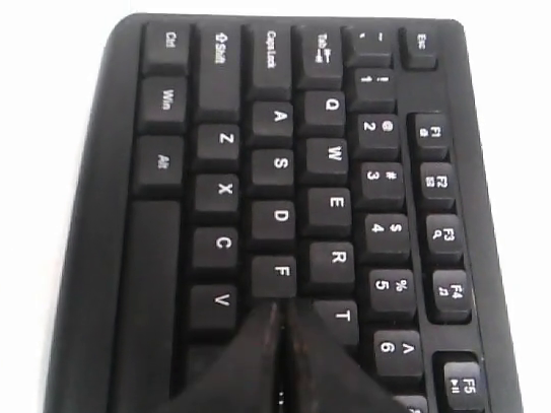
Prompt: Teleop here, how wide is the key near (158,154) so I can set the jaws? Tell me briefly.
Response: Just about 0.7 inches.

